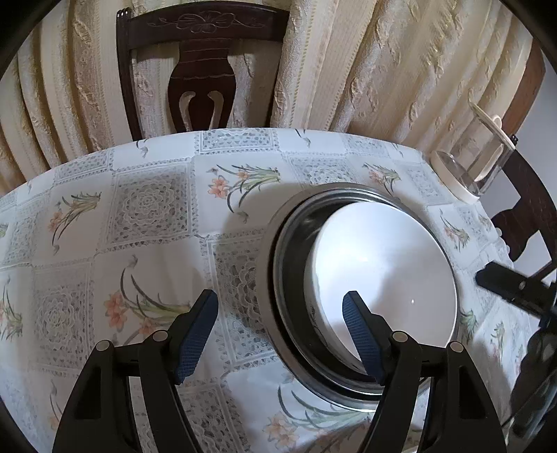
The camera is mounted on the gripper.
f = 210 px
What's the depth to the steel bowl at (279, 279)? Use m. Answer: Approximately 0.113 m
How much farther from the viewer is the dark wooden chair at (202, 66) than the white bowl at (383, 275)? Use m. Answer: Approximately 0.176 m
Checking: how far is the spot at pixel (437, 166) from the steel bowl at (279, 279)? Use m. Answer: Approximately 0.430 m
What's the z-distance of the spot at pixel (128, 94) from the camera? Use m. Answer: Approximately 0.316 m
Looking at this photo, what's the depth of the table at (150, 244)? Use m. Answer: Approximately 0.155 m
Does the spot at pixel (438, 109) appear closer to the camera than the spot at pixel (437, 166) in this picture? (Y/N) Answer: N
